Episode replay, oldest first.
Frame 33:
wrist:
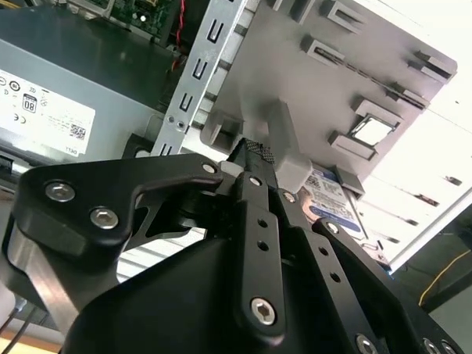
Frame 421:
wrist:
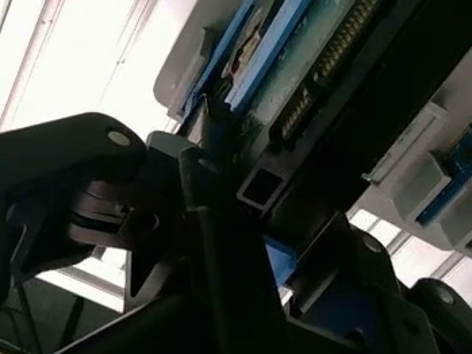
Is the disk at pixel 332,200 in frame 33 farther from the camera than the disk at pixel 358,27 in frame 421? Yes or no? Yes
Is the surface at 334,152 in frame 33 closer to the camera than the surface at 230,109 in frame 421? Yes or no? No
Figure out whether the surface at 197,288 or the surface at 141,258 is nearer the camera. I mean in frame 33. surface at 197,288
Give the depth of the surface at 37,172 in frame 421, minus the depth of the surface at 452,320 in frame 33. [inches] -63.2
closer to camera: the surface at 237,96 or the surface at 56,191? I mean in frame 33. surface at 56,191
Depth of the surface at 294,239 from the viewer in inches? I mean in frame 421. 4.8
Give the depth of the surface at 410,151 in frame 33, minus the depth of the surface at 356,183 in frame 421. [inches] 10.9
